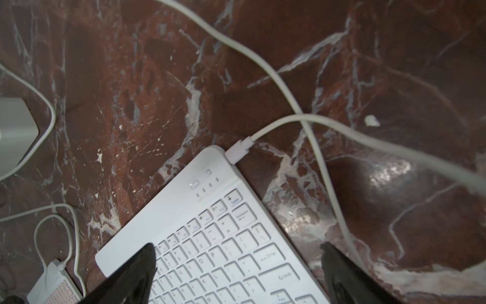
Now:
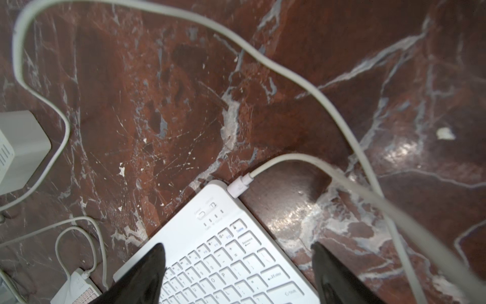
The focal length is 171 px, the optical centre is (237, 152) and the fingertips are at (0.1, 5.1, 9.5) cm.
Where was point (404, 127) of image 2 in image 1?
[338, 115]
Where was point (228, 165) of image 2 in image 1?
[192, 151]
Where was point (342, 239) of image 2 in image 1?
[292, 225]
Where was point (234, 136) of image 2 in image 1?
[196, 123]
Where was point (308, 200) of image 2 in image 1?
[262, 185]
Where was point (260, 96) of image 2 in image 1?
[218, 86]
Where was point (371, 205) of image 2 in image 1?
[315, 190]
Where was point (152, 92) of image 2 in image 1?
[127, 81]
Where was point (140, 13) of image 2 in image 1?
[120, 10]
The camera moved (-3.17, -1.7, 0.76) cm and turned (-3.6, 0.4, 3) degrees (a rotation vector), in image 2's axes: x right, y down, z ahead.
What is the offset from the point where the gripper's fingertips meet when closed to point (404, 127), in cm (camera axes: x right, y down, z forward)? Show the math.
In image 1: (338, 115)
Lens distortion: small
Corrected for the turn = (338, 115) rotated by (3.6, -0.4, -3) degrees = (336, 98)
Parallax in x = 336 - 404 = -68 px
Pixels from centre = 336 - 237 = 99 px
Depth = (focal length × move right - pixels from centre × move ahead) / parallax = (171 × (-3.17) - 99 × 0.76) / (-68) = (-542.07 - 75.24) / (-68) = -617.31 / (-68) = 9.1 cm
Right of the camera = (x - centre x) × depth / focal length = (404 - 237) × 9.1 / 171 = 8.9 cm
Down from the camera = (y - centre y) × depth / focal length = (127 - 152) × 9.1 / 171 = -1.3 cm
Offset = (right, down, depth) - fingertips = (8.9, -1.3, 9.1) - (0.1, 5.1, 9.5) = (8.8, -6.4, -0.4) cm
Is that point where the fingertips would close? no
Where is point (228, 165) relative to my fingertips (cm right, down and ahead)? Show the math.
In image 1: (192, 151)
Lens distortion: small
Corrected for the turn = (192, 151) rotated by (3.6, -0.4, -3) degrees = (190, 143)
Parallax in x = 190 - 228 = -38 px
Pixels from centre = 190 - 237 = -47 px
Depth = (focal length × move right - pixels from centre × move ahead) / parallax = (171 × (-3.17) - (-47) × 0.76) / (-38) = (-542.07 - (-35.72)) / (-38) = -506.35 / (-38) = 13.3 cm
Right of the camera = (x - centre x) × depth / focal length = (228 - 237) × 13.3 / 171 = -0.7 cm
Down from the camera = (y - centre y) × depth / focal length = (165 - 152) × 13.3 / 171 = 1.0 cm
Offset = (right, down, depth) - fingertips = (-0.7, 1.0, 13.3) - (0.1, 5.1, 9.5) = (-0.8, -4.1, 3.8) cm
Is that point where the fingertips would close? no
